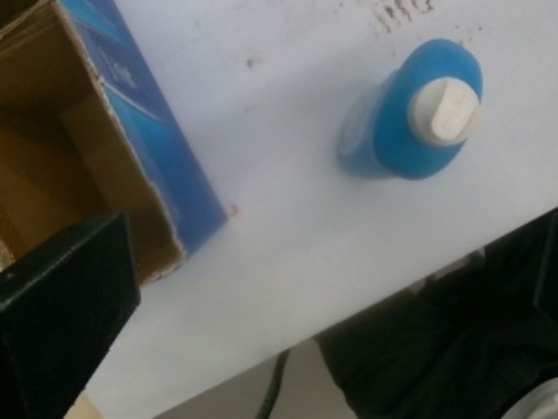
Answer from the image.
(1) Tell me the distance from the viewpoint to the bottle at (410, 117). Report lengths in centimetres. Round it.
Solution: approx. 20 centimetres
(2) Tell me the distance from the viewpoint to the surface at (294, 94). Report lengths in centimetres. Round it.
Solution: approx. 38 centimetres
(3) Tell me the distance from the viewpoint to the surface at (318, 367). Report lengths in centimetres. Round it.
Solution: approx. 103 centimetres
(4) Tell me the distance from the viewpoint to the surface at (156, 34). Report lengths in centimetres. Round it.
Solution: approx. 37 centimetres
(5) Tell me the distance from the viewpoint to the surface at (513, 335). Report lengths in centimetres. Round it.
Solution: approx. 49 centimetres
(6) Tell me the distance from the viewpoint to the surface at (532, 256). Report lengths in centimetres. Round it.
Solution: approx. 53 centimetres
